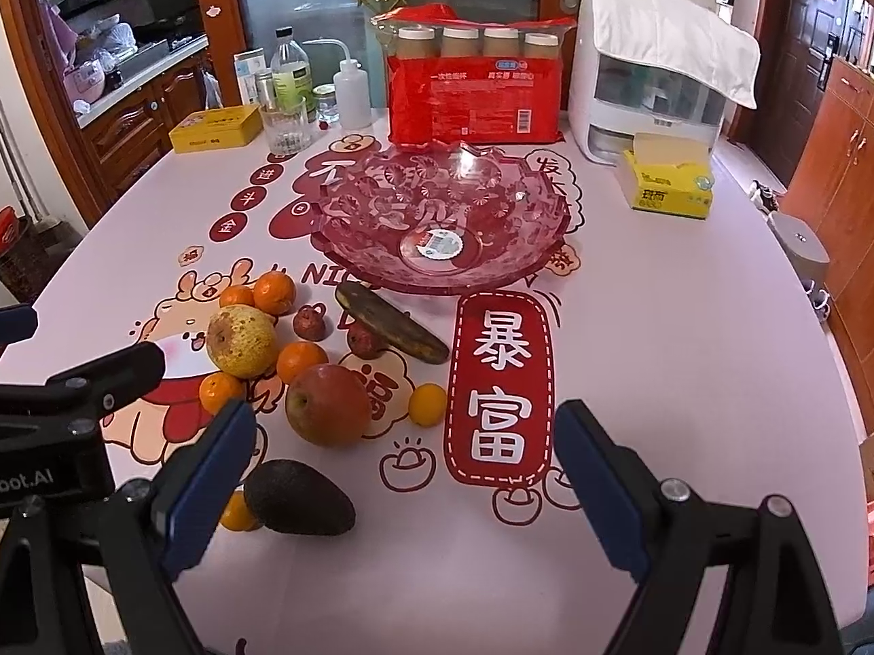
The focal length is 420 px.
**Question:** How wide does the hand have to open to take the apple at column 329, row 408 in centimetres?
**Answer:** 6.6 cm.

